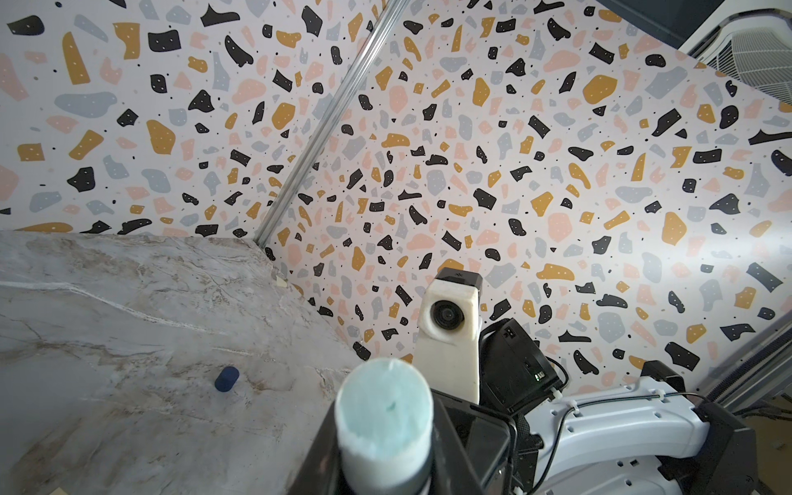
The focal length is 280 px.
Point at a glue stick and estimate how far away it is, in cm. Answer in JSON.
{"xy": [384, 411], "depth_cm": 6.7}
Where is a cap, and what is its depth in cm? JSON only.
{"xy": [226, 380], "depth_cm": 40.9}
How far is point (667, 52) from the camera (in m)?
0.57
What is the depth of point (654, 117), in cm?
57.7
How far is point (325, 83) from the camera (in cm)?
68.1
